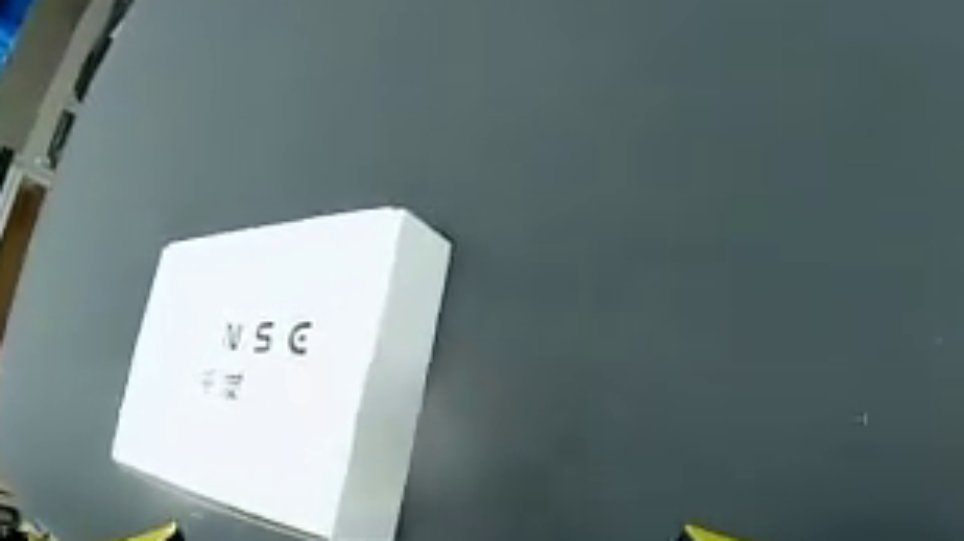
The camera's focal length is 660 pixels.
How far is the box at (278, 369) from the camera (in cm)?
30.2
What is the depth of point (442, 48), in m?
0.350
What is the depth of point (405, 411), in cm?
28.0
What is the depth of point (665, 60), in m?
0.261
